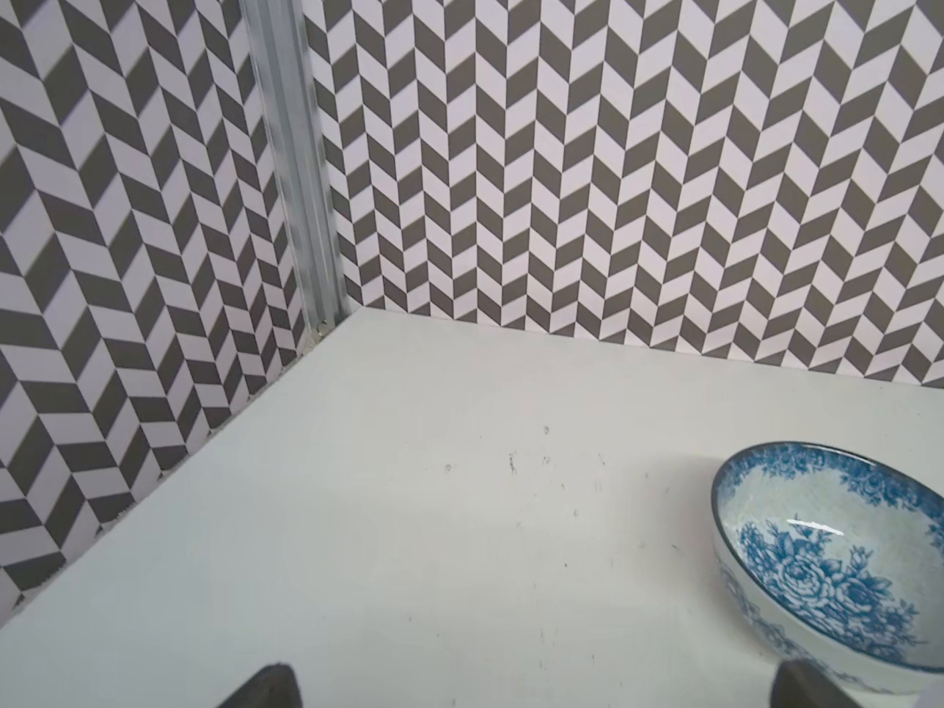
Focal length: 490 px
Operator: Would the gripper still be short of the blue-patterned bowl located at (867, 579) after advancing 50 mm in the direction it points? Answer yes or no.
Robot: yes
Operator: Compute the lateral displacement of the blue-patterned bowl from the center of the fingertips. Give it in mm.
Robot: right: 181 mm
